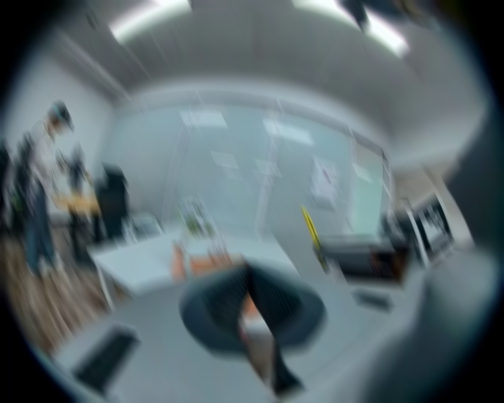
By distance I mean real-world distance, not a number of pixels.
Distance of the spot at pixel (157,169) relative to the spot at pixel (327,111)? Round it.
Around 8 ft

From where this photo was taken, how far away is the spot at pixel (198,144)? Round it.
Around 4 ft

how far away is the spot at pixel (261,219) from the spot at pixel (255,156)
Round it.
Around 2 ft

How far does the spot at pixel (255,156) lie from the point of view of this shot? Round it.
Around 4 ft

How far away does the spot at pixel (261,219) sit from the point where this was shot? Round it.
Around 4 ft

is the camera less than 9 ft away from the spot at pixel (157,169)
Yes

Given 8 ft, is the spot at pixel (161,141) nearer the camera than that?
Yes

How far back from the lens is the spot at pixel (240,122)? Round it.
Around 4 ft

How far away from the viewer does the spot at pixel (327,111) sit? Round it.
Around 4 ft

